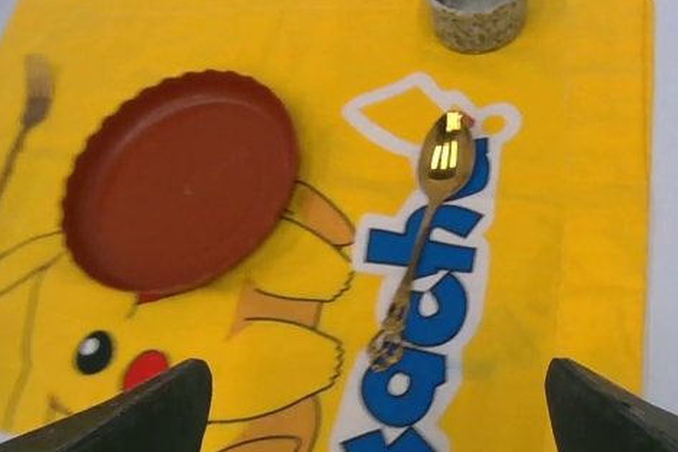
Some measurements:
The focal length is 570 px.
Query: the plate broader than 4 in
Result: Yes
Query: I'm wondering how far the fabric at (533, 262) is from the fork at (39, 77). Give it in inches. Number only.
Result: 17.3
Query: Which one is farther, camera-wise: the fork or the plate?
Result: fork
